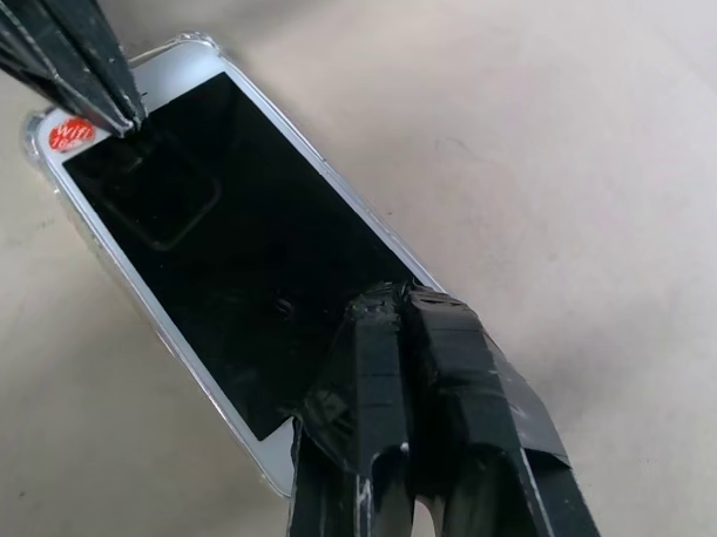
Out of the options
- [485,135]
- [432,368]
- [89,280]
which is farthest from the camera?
[485,135]

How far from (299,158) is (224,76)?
36 millimetres

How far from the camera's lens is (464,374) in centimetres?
6.3

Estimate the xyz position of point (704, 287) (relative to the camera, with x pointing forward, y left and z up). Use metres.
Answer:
(0.140, -0.105, -0.006)

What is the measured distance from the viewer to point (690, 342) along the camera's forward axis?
0.133m

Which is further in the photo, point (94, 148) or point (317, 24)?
point (317, 24)

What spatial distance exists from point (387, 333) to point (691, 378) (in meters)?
0.107

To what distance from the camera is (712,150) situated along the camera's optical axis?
0.532 feet

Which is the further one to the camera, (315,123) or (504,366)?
(315,123)

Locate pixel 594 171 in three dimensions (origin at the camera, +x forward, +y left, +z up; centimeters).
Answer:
(15.2, -7.7, 3.2)

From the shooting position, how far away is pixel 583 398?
0.406ft

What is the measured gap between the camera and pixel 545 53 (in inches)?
6.58

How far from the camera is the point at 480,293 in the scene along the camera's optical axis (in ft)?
0.429

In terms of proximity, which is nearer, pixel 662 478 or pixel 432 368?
pixel 432 368

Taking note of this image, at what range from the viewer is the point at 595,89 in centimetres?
16.5

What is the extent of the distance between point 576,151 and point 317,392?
0.428 feet

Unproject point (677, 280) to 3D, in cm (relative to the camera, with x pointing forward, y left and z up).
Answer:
(14.1, -9.7, -0.4)

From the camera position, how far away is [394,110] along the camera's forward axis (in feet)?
0.484

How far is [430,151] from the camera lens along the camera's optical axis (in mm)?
144

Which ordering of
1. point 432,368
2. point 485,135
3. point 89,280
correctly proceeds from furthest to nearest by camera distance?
point 485,135 → point 89,280 → point 432,368

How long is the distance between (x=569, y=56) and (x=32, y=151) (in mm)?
177

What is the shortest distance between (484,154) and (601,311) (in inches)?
2.32
